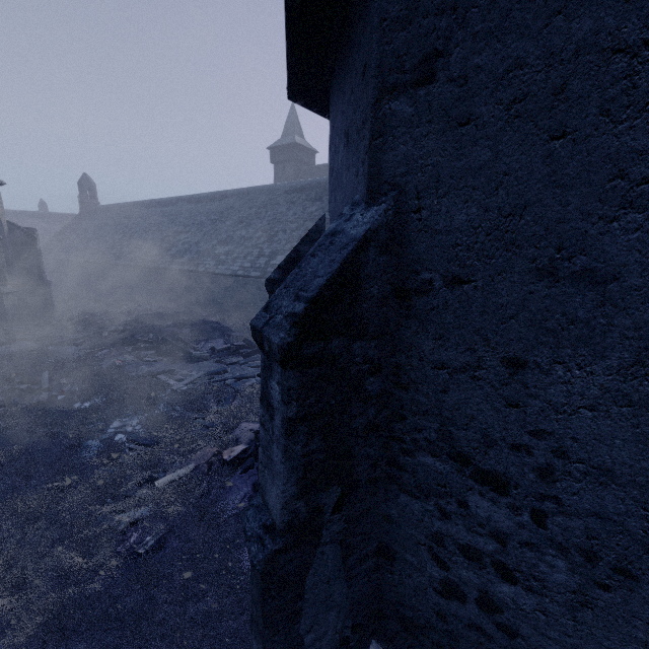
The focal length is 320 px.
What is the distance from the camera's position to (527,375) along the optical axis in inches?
90.8

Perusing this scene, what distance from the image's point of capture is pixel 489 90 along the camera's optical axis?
6.91 feet

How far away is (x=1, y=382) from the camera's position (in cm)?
1025

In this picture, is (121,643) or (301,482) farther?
(121,643)

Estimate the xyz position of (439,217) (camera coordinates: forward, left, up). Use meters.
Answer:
(2.43, -0.86, 0.80)

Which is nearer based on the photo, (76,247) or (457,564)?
(457,564)

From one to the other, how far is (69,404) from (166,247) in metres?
18.7

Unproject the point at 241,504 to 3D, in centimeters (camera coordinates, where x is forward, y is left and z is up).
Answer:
(566, 144, -314)

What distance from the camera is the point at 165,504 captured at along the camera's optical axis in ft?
18.1

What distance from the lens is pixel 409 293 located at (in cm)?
268

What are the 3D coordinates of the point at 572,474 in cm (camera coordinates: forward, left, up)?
(227, -173, -105)

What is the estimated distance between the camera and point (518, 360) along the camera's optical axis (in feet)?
7.61

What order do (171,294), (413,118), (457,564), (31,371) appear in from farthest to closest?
1. (171,294)
2. (31,371)
3. (457,564)
4. (413,118)

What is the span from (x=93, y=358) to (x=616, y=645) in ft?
50.4

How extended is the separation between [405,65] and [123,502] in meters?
7.48

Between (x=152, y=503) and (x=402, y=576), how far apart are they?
4.47m

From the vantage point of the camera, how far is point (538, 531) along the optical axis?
2471mm

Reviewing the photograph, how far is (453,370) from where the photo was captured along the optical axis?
260 centimetres

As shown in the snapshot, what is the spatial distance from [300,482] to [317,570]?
105 centimetres

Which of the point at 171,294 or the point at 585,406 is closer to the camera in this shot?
the point at 585,406

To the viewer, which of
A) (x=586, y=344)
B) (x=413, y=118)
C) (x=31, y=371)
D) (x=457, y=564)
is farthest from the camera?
(x=31, y=371)

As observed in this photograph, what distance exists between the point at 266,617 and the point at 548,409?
9.45 ft

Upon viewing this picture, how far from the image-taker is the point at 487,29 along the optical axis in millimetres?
2053
